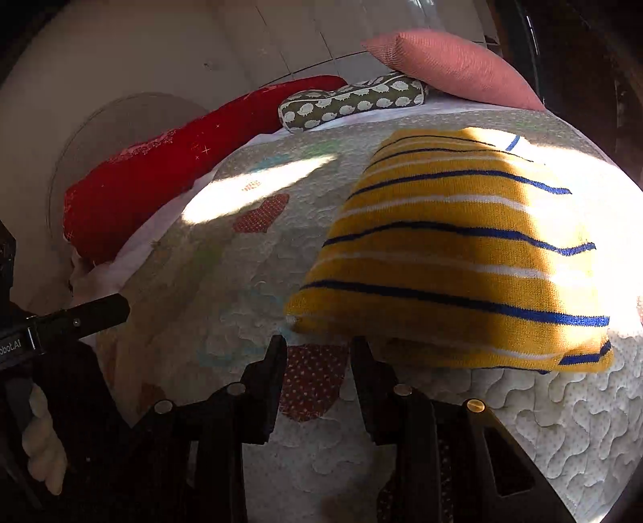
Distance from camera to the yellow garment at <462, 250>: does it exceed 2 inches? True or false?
true
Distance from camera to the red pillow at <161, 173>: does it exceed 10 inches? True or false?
true
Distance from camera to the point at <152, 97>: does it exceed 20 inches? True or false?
true
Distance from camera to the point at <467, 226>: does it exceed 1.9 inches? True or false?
true
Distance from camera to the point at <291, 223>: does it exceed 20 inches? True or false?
false
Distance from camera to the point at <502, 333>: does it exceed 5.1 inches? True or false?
false
